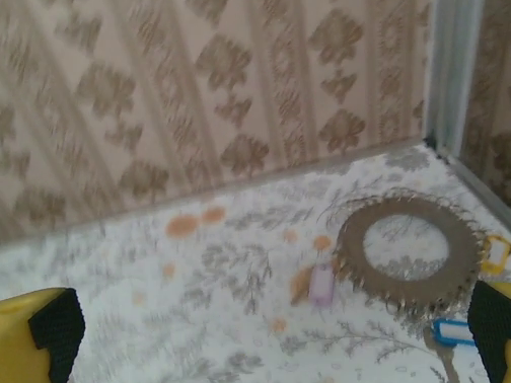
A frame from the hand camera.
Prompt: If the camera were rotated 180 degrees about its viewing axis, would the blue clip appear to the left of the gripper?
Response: yes

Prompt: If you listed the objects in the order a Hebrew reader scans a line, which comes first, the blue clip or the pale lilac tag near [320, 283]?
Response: the blue clip

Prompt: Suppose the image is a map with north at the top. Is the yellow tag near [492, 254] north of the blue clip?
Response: yes

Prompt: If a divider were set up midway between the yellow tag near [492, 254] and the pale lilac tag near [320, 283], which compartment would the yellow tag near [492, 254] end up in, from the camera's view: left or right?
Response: right

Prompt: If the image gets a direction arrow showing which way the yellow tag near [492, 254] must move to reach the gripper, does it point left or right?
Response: left

